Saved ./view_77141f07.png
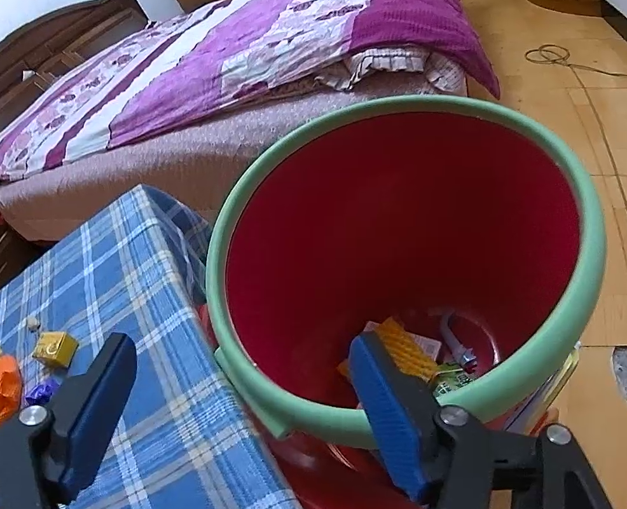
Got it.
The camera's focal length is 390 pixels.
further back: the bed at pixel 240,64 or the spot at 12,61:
spot at 12,61
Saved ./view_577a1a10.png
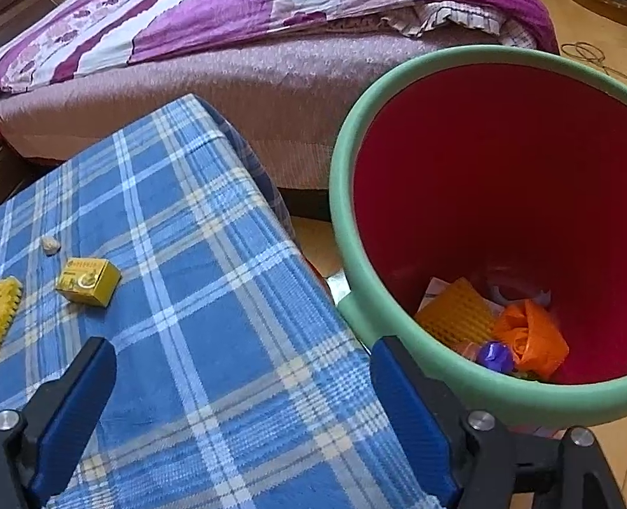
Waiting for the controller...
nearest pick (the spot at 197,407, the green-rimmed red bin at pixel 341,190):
spot at 197,407
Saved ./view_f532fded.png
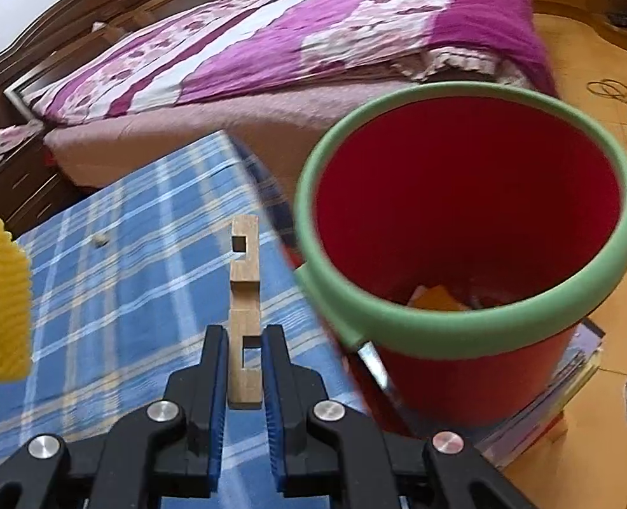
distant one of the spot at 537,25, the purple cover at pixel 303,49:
spot at 537,25
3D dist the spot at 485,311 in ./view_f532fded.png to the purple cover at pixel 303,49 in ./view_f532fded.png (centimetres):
75
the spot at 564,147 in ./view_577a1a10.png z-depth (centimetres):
25
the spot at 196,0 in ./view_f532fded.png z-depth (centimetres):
231
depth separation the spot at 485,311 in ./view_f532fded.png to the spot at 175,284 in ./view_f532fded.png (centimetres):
12
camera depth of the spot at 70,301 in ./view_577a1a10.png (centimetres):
23
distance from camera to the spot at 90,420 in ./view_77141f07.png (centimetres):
7
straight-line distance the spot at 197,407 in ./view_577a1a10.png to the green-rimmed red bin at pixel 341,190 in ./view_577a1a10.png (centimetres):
13
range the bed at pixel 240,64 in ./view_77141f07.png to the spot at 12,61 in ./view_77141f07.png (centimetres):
192
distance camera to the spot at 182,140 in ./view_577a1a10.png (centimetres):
32
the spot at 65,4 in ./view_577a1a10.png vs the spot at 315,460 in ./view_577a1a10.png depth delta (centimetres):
127
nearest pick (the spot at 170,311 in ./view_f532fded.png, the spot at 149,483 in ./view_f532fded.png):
spot at 149,483 in ./view_f532fded.png
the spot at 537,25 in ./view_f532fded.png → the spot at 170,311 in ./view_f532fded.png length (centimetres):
261
